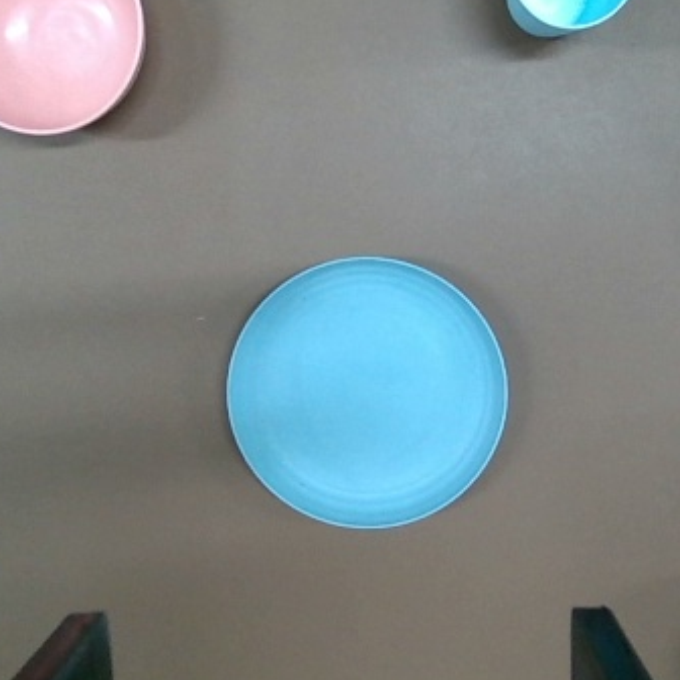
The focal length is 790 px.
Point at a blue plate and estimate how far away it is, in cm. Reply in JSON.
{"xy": [367, 393], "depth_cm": 58.4}
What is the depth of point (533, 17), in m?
0.499
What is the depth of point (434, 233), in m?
0.569
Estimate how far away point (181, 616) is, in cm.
61.5
